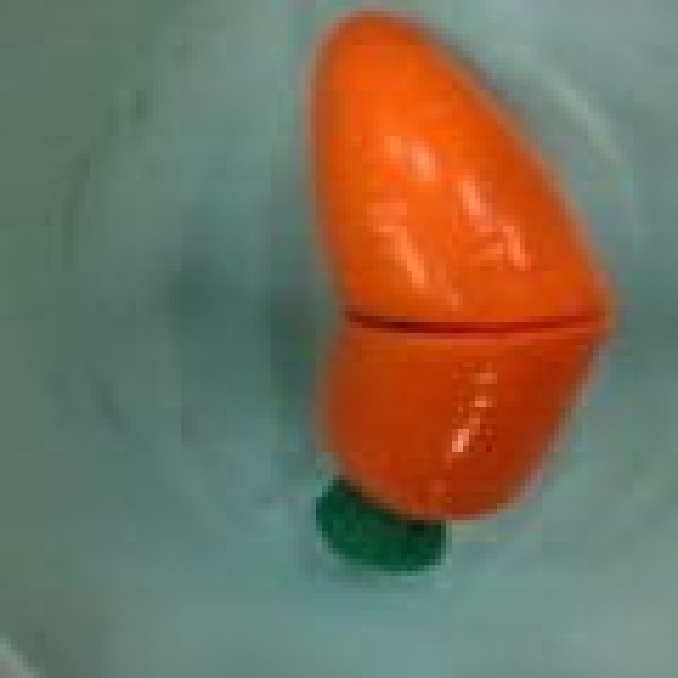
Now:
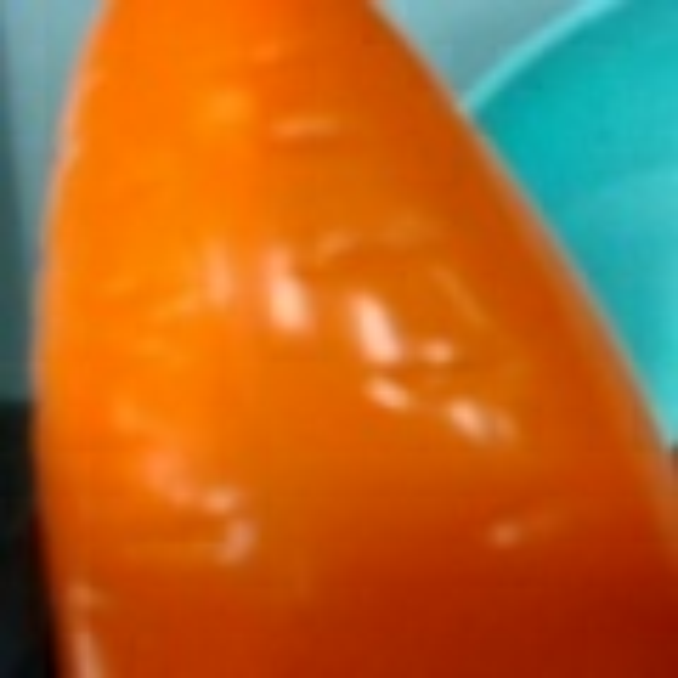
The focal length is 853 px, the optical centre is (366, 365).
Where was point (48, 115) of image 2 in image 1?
out of view
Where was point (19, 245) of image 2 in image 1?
out of view
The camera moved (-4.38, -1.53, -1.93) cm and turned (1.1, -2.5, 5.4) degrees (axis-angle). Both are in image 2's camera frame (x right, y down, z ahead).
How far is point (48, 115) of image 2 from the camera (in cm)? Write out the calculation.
In image 1: out of view, so can't triangulate
Depth by eye ≈ 23.3 cm
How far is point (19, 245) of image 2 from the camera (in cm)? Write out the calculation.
In image 1: out of view, so can't triangulate
Depth by eye ≈ 23.1 cm
